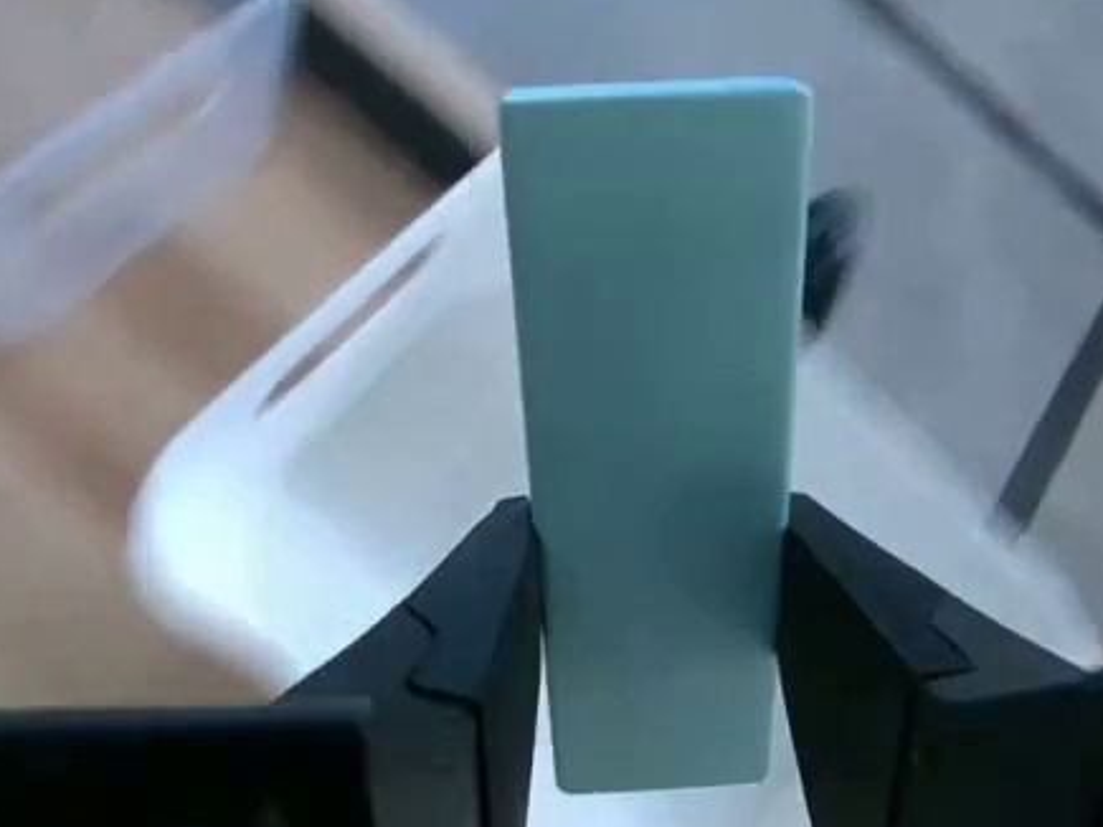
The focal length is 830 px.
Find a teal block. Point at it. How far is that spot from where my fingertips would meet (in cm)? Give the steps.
Where the fingertips would meet: at (648, 532), depth ≈ 10.9 cm
Teal block: at (657, 178), depth ≈ 7.6 cm
Ahead = object depth − fingertip depth = 7.6 − 10.9 = -3.3 cm
Right of the fingertips ≈ -0.2 cm
Down from the fingertips ≈ -3.8 cm
Straight-line distance = √(ahead² + right² + down²) = √((-3.3)² + (-0.2)² + (-3.8)²) = 5.0 cm
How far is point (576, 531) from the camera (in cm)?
9.2
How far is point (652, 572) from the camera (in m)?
0.093
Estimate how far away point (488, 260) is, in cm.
24.4
